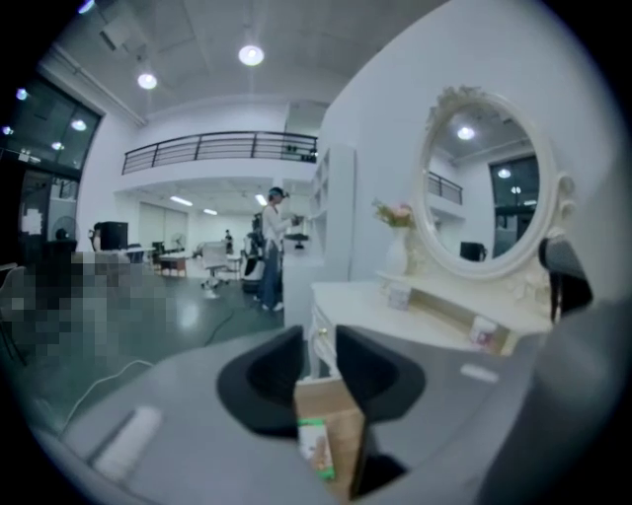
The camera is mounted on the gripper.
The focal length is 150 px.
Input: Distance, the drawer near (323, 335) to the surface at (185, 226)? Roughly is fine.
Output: 7.1 metres.
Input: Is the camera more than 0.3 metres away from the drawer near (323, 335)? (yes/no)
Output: Yes.
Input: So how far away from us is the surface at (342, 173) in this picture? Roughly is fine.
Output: 1.2 metres.
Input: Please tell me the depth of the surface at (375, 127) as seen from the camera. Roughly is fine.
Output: 0.9 metres.
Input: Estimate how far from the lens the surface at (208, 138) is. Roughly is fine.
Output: 2.6 metres.
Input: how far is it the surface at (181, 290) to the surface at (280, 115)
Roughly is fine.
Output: 4.7 metres.
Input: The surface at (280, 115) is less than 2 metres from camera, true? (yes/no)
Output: No.
